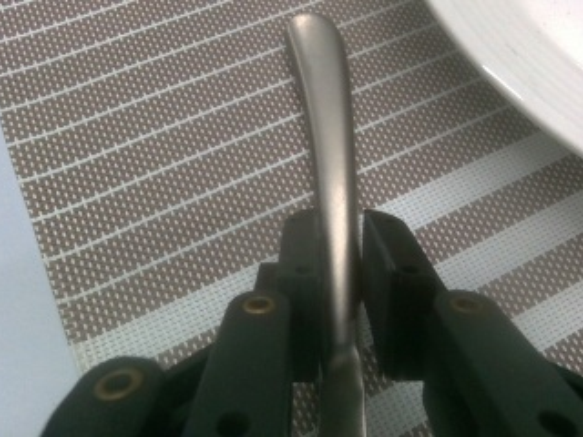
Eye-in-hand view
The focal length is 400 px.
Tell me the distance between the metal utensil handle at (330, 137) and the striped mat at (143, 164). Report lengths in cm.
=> 5.7cm.
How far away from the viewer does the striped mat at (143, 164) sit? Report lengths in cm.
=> 11.9cm.
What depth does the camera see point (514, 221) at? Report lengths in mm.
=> 116mm.
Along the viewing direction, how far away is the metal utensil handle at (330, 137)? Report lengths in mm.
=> 117mm.
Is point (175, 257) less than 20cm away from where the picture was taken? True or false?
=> True.
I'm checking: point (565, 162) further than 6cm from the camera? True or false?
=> True.
